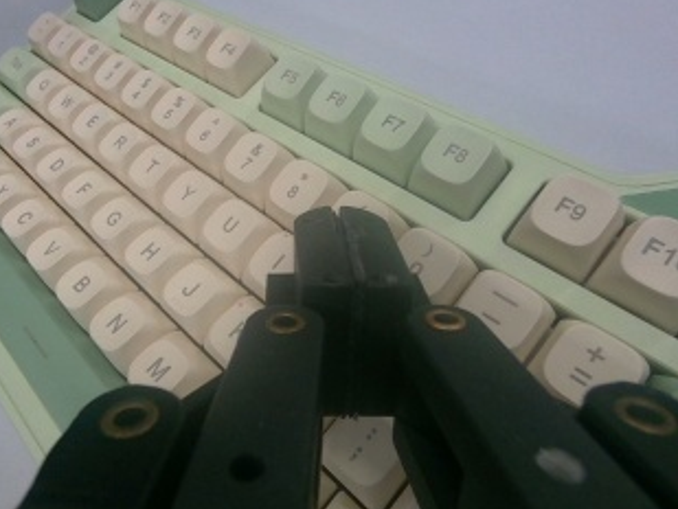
**Could you estimate how far the spot at (86, 170) is from the camera?
[1] 147 mm
[2] 295 mm**
[1] 147 mm

**I want to know how far the keys at (86, 189) is from the spot at (450, 292).
[1] 113 mm
[2] 28 mm
[3] 56 mm
[4] 227 mm**
[1] 113 mm

**What's the camera depth reading for the keys at (86, 189)?
[1] 142 mm
[2] 73 mm**
[1] 142 mm

